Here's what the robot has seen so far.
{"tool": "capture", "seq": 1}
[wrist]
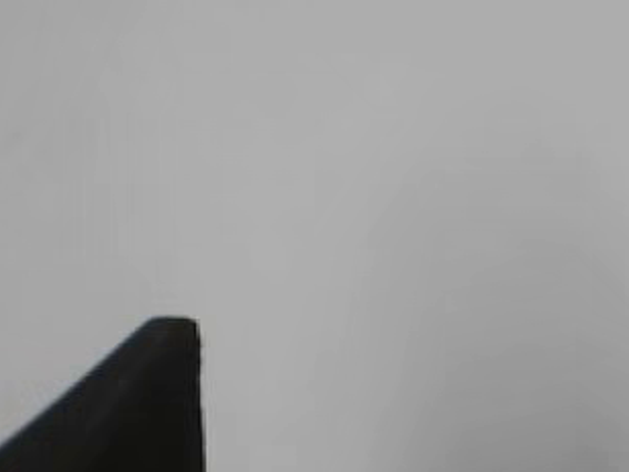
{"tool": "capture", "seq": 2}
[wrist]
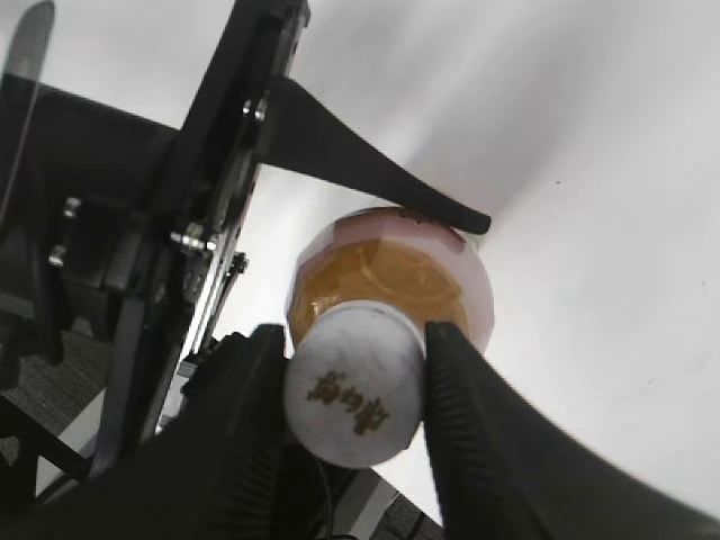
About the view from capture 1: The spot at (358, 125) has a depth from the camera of 44.7 centimeters.
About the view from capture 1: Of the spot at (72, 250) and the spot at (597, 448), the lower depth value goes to the spot at (597, 448).
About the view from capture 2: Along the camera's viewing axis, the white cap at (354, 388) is 11.0 centimeters out.
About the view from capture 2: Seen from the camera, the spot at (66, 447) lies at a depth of 42.9 centimeters.
